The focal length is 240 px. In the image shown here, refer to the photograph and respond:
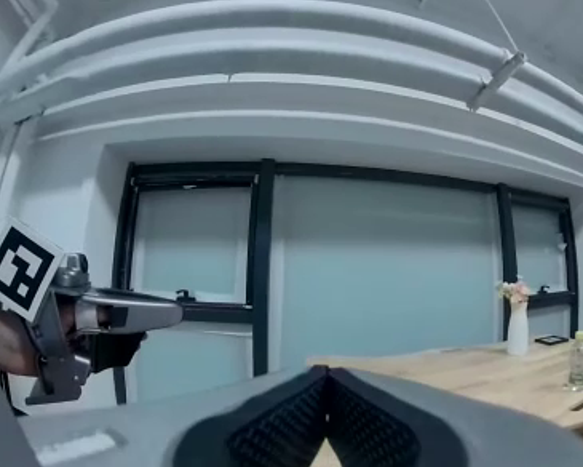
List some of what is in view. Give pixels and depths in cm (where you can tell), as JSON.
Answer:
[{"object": "bottle", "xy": [577, 359]}, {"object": "vase", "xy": [513, 325], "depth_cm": 76.6}]

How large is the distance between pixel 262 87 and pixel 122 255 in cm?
131.8

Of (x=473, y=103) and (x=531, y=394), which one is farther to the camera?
(x=473, y=103)

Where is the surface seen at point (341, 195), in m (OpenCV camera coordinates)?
(0.323, -0.251, 1.554)

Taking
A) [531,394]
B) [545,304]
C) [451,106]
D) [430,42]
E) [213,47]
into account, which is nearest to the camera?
[531,394]

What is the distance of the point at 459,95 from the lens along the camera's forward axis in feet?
3.31

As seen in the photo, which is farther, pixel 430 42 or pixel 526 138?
pixel 526 138

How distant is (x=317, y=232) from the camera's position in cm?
150.5

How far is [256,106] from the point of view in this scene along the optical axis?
1.27 metres

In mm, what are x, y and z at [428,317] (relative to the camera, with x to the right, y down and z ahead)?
(899, 553, 1370)

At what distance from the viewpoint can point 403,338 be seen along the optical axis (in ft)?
4.42

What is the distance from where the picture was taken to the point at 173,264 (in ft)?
4.86

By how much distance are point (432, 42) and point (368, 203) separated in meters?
0.99

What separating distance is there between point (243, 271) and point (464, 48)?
1619 mm

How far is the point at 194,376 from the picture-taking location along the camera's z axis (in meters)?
1.30

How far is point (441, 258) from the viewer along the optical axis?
4.759 ft

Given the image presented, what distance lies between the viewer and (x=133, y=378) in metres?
1.30

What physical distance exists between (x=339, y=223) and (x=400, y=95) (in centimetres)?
84.2
